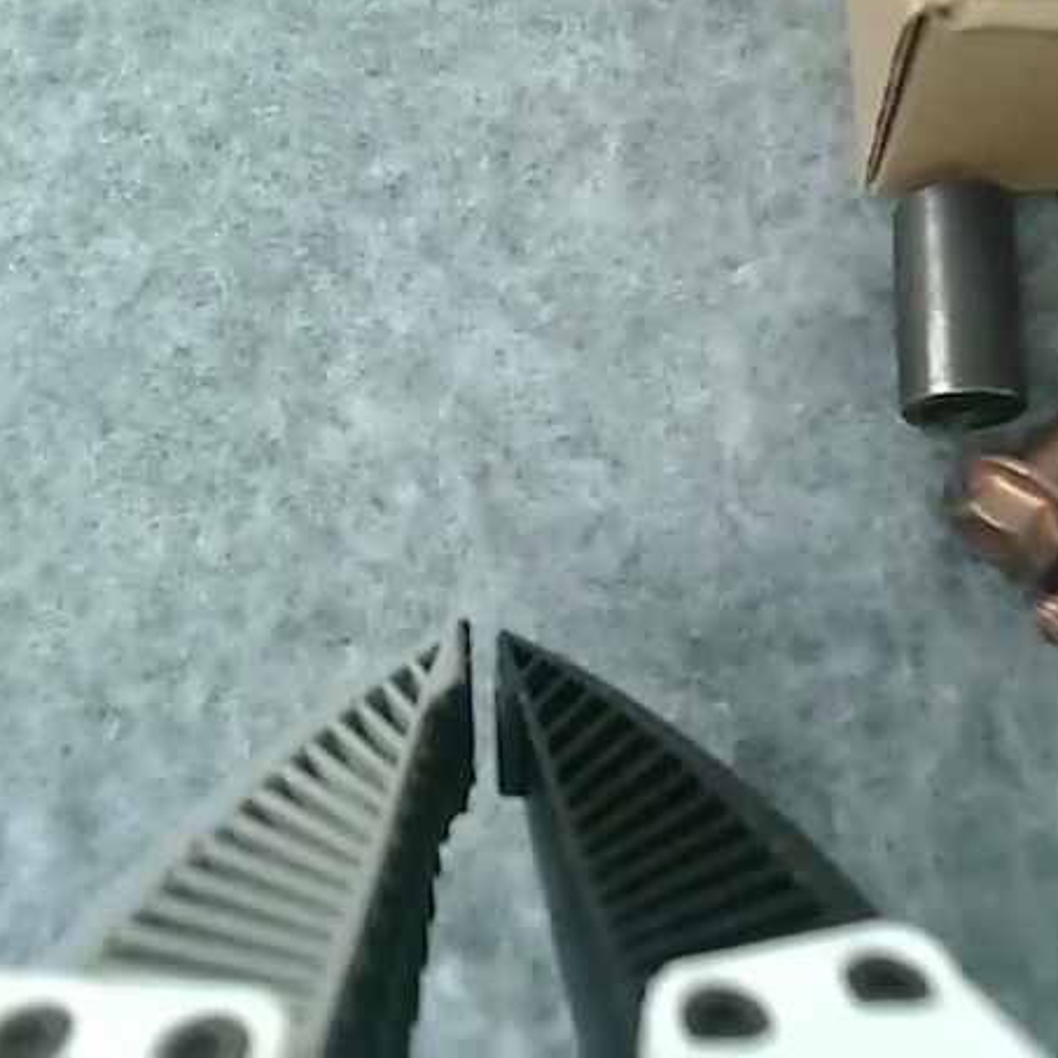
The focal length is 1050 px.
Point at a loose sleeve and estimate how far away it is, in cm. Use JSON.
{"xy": [958, 300], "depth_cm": 15.2}
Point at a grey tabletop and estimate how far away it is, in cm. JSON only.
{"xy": [195, 290], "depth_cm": 18.0}
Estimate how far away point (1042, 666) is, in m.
0.148
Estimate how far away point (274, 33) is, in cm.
19.1
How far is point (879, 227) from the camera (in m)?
0.170
